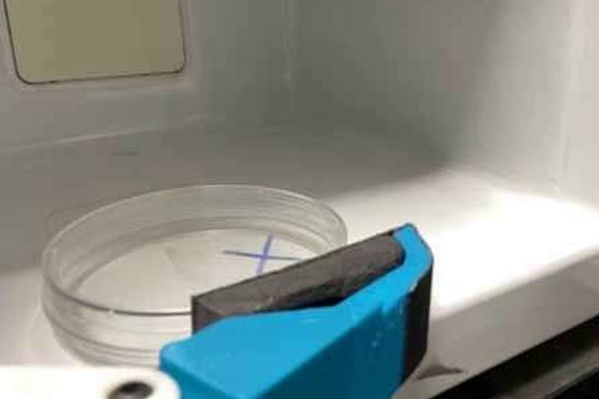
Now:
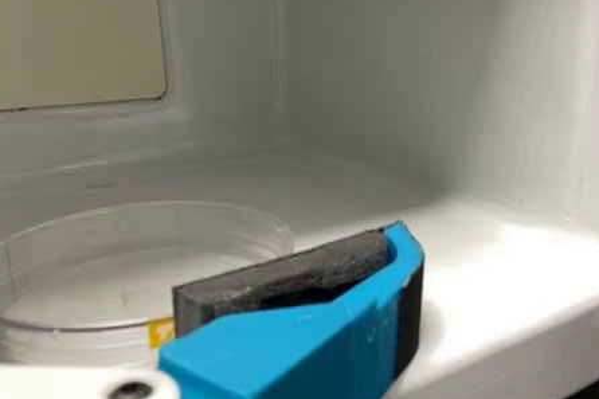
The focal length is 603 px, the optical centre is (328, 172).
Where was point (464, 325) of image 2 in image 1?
[461, 277]
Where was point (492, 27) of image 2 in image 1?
[491, 12]
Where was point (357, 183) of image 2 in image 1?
[365, 152]
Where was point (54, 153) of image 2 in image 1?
[82, 123]
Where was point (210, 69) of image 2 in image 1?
[225, 43]
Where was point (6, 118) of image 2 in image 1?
[37, 91]
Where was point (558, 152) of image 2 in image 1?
[547, 127]
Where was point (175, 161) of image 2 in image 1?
[193, 131]
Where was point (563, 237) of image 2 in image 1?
[550, 202]
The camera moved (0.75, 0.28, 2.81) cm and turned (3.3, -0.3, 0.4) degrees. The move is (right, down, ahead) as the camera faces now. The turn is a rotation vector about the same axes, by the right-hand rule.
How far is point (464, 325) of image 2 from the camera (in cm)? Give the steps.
In image 1: (461, 277)
Lens distortion: small
Without the rotation = (461, 277) rotated by (-3.3, 0.3, -0.4) degrees = (467, 312)
Parallax in y = 312 - 325 = -13 px
Pixels from centre = 312 - 172 = 140 px
Depth = (focal length * move down - pixels from centre * move ahead) / parallax = (603 * 0.28 - 140 * 2.81) / (-13) = (168.84 - 393.4) / (-13) = -224.56 / (-13) = 17.3 cm
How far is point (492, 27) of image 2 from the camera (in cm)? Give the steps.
In image 1: (491, 12)
Lens distortion: small
Without the rotation = (491, 12) rotated by (-3.3, 0.3, -0.4) degrees = (491, 47)
Parallax in y = 47 - 27 = 20 px
Pixels from centre = 47 - 172 = -125 px
Depth = (focal length * move down - pixels from centre * move ahead) / parallax = (603 * 0.28 - (-125) * 2.81) / 20 = (168.84 - (-351.25)) / 20 = 520.09 / 20 = 26.0 cm
